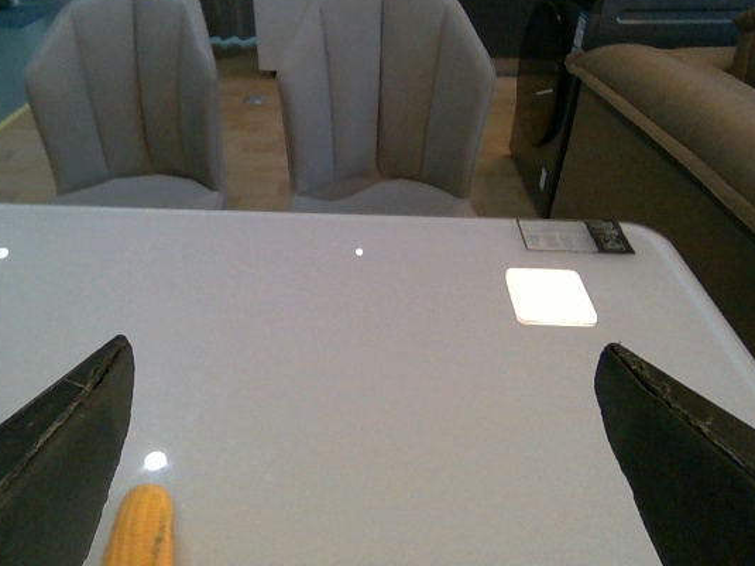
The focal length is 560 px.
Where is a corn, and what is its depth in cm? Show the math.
Position in the image: (140, 541)
Edge pixels: (114, 524), (170, 526)
Span in pixels = √((170 - 114)² + (526 - 524)²) = 56 px
Real span ≈ 3.8 cm
Depth = focal length · real span / span in pixels = 560 · 3.8 / 56 = 38.0 cm
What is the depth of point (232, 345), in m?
0.600
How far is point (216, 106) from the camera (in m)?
1.197
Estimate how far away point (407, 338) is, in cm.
60.8
